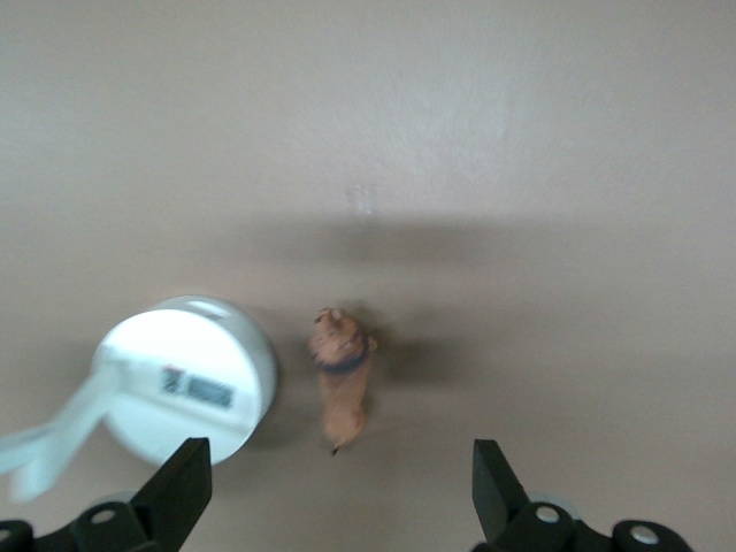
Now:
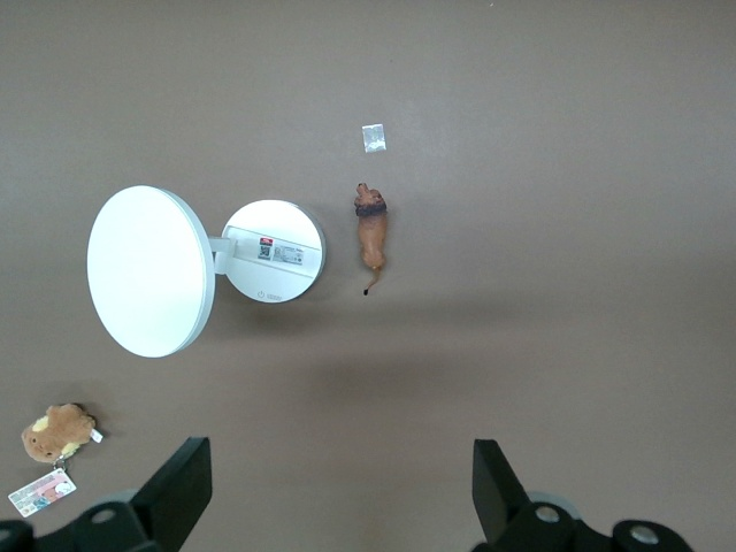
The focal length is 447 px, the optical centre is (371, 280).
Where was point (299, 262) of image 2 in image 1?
[227, 404]
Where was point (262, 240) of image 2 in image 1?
[167, 369]
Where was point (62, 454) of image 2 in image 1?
out of view
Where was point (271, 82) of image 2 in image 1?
[192, 97]
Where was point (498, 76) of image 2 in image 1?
[598, 111]
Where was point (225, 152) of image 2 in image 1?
[118, 210]
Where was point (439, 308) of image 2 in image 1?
[452, 481]
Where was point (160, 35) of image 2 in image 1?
out of view
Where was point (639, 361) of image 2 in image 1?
out of view
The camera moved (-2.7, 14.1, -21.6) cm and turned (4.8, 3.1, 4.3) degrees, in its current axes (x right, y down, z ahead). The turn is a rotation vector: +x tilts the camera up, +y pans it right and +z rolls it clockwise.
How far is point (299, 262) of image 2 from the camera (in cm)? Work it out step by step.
In image 1: (227, 404)
Lens distortion: small
Without the rotation = (227, 404) rotated by (-4.8, -3.1, -4.3) degrees = (207, 460)
Disparity in y = 460 - 262 = 198 px
Pixels from centre = 460 - 280 = 180 px
Depth = (focal length · move down - pixels from centre · move ahead) / disparity = (447 · 14.1 - 180 · (-21.6)) / 198 = (6302.7 - (-3888)) / 198 = 10190.7 / 198 = 51.5 cm
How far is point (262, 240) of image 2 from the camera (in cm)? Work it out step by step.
In image 1: (167, 369)
Lens distortion: small
Without the rotation = (167, 369) rotated by (-4.8, -3.1, -4.3) degrees = (141, 429)
Disparity in y = 429 - 240 = 189 px
Pixels from centre = 429 - 280 = 149 px
Depth = (focal length · move down - pixels from centre · move ahead) / disparity = (447 · 14.1 - 149 · (-21.6)) / 189 = (6302.7 - (-3218.4)) / 189 = 9521.1 / 189 = 50.4 cm
